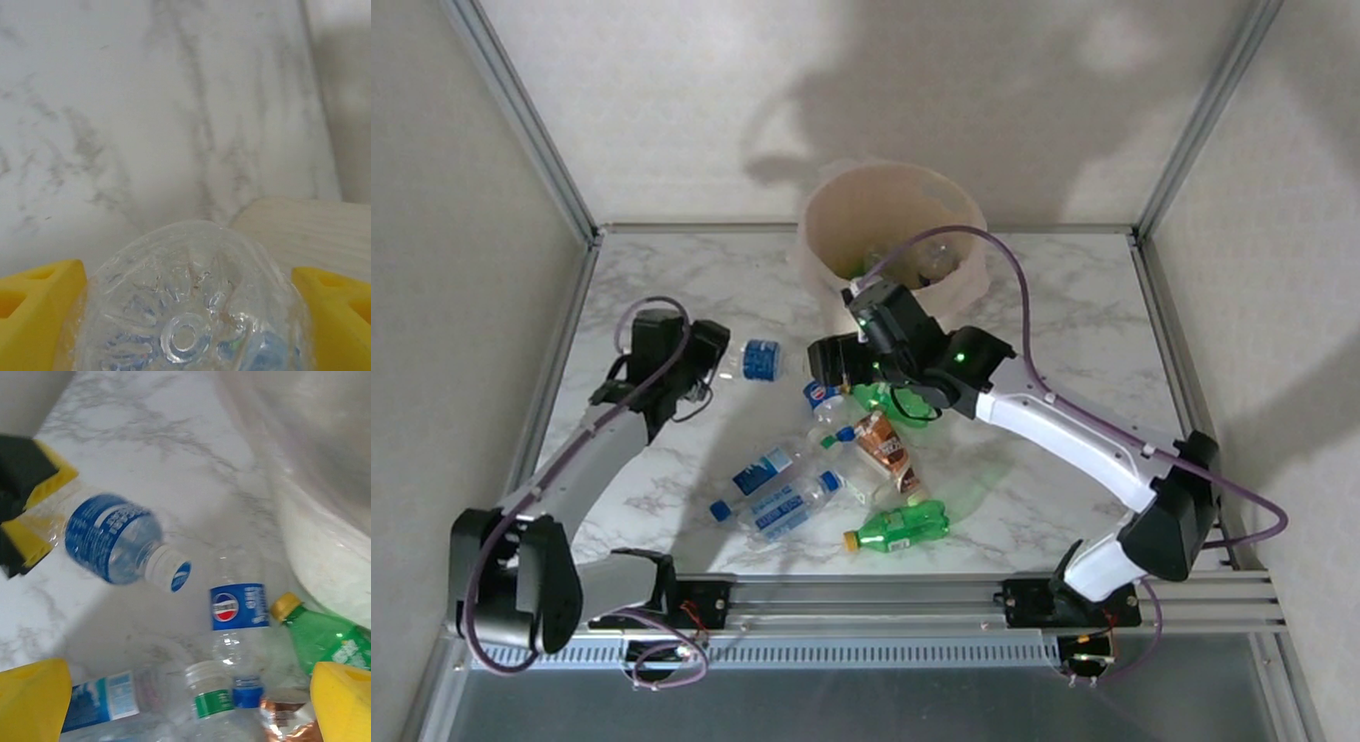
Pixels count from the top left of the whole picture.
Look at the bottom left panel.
> Compute the lateral displacement of the green bottle near (336, 649) from the center of the fingertips. Measure in centimeters.
Something like 11.9 cm to the right.
> Find the depth of the green bottle near (336, 649). Measure in centimeters.
Roughly 24.7 cm.
